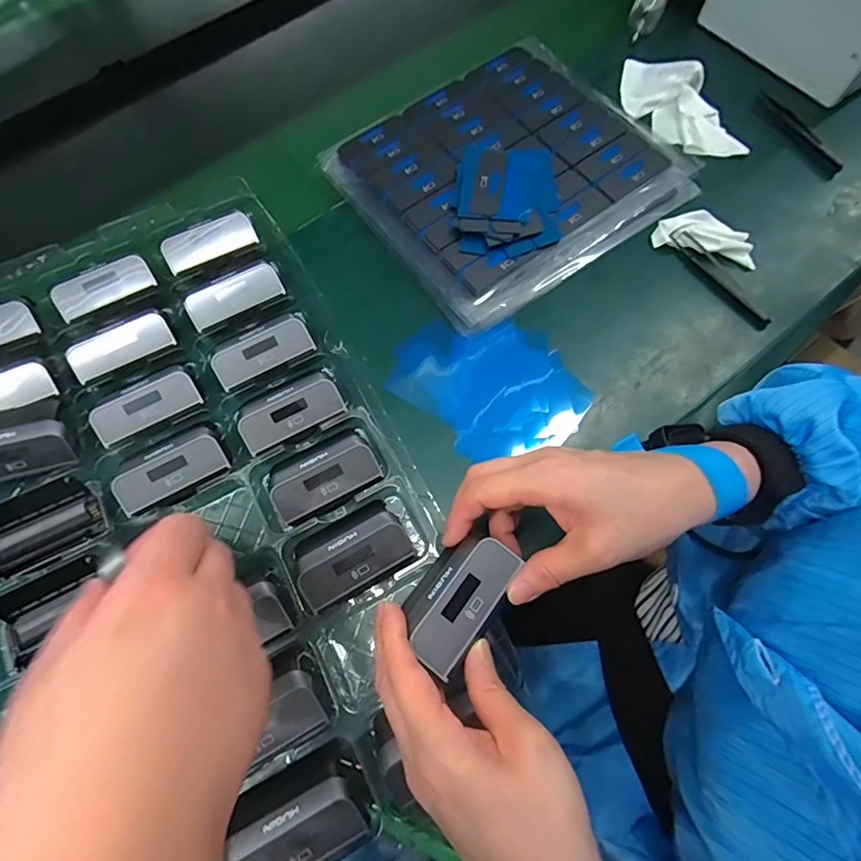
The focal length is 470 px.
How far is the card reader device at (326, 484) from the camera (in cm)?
32.8
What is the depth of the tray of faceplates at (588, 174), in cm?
42.8
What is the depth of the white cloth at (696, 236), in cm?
39.8
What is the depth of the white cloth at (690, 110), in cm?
44.8
